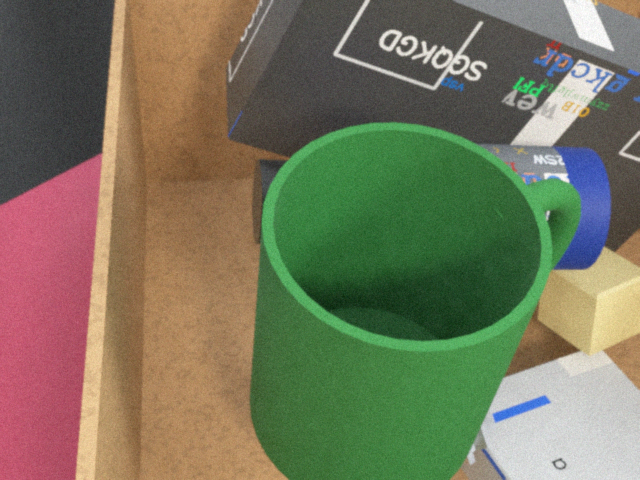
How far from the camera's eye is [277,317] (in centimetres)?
26.7

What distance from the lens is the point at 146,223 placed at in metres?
0.505

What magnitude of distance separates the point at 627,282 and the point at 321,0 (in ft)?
0.553

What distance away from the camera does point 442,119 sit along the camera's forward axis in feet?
1.240

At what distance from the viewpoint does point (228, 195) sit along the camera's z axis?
52.6 centimetres

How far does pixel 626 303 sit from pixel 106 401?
0.221 meters

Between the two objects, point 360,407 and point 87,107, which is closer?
point 360,407

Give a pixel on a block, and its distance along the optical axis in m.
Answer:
[593,303], 0.392 m

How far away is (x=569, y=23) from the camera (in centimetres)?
36.9

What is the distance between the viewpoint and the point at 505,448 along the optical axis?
36.9 cm

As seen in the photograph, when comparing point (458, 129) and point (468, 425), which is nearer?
point (468, 425)

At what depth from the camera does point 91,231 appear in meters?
0.504

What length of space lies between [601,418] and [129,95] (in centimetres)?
23.7

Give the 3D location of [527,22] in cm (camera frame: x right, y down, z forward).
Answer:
(7.4, -7.7, 35.3)

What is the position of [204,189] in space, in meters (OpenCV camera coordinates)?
(-0.061, -0.027, 0.529)

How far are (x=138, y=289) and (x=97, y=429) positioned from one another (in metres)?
0.175

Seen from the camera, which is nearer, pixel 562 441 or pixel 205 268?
pixel 562 441

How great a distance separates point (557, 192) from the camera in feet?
0.985
